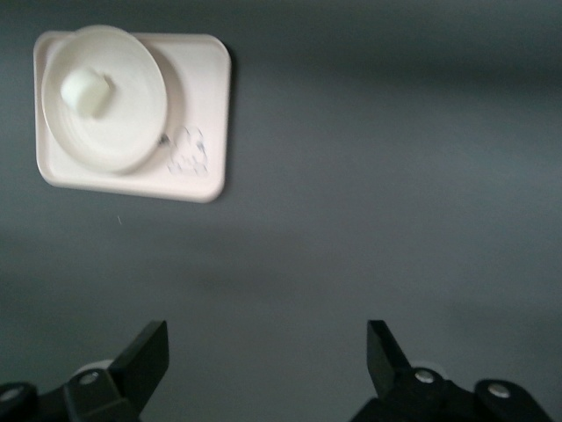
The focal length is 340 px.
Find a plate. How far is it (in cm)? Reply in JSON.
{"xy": [114, 141], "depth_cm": 50.6}
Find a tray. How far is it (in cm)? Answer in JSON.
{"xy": [184, 170], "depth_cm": 49.3}
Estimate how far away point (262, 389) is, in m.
0.522
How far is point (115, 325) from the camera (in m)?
0.552
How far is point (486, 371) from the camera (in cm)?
45.9
